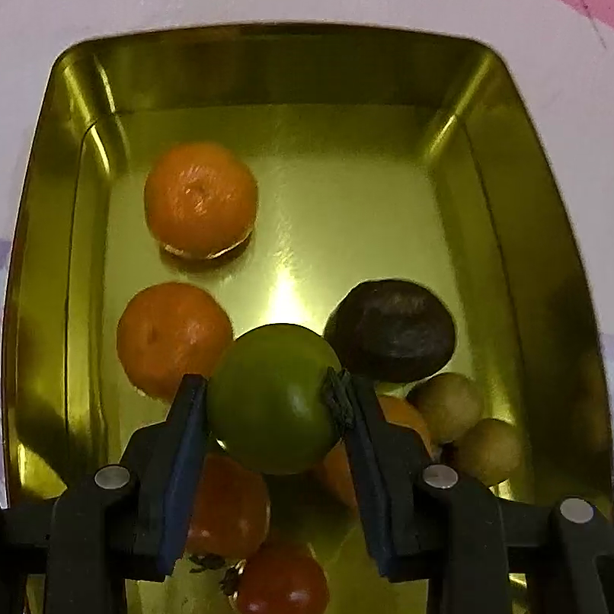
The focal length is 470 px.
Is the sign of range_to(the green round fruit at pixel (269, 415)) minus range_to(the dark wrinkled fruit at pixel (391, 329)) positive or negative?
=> Negative
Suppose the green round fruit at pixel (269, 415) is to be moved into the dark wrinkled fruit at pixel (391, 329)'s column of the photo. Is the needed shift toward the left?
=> No
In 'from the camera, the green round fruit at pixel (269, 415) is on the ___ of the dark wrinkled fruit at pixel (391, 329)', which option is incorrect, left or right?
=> Right
